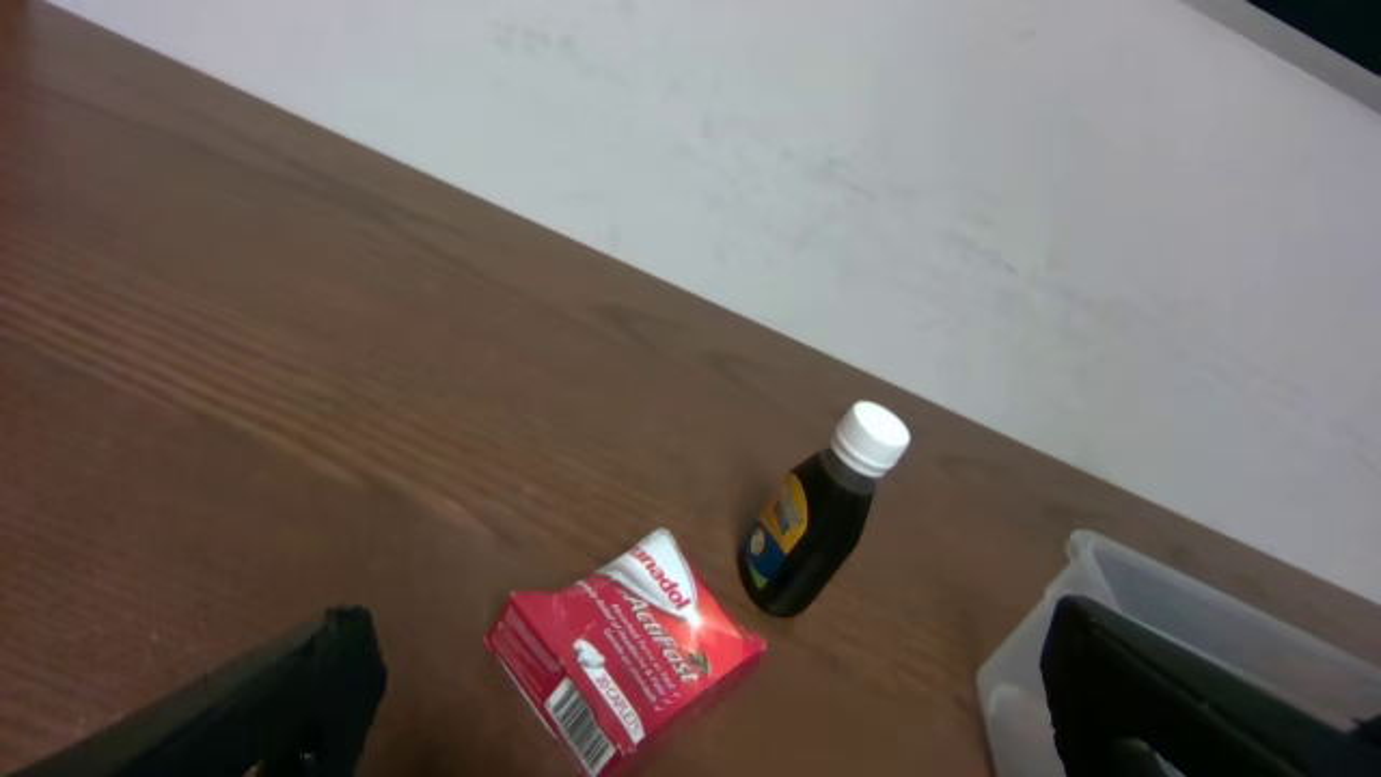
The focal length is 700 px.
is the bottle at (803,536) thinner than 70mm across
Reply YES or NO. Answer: YES
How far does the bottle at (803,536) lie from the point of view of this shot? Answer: about 12.8in
